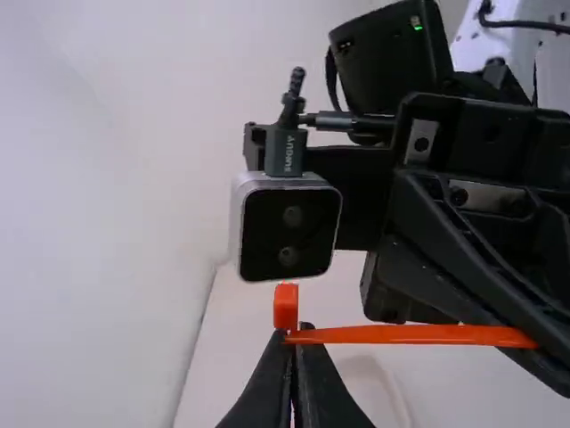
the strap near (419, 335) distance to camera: 3 inches.
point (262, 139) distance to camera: 6 inches.
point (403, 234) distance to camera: 5 inches.
